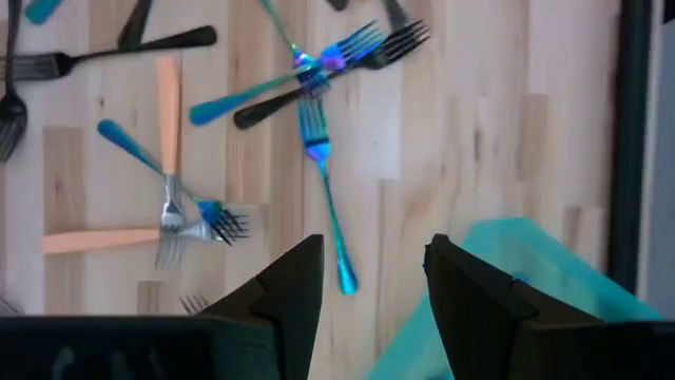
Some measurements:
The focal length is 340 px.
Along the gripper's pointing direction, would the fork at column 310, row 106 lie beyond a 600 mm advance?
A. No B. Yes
A
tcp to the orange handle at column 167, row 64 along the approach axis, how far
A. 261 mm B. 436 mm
A
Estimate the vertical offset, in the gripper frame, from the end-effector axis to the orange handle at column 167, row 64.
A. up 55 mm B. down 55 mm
A
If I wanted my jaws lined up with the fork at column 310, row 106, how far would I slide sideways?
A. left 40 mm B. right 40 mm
A
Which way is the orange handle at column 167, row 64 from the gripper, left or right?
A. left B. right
A
